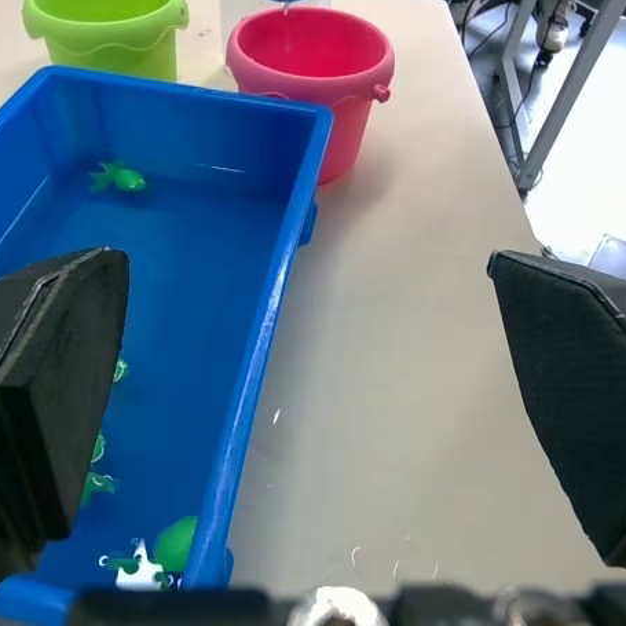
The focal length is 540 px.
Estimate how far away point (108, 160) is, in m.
0.39
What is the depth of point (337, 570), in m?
0.24
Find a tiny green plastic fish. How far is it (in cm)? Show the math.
Position in the image: (117, 175)
Edges: (91, 175), (141, 175)
Size in pixels = 141 - 91 = 50 px
True size: about 3.7 cm
Distance = focal length * true size / size in pixels = 540 * 3.7 / 50 = 40.0 cm
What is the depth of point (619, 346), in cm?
6.5
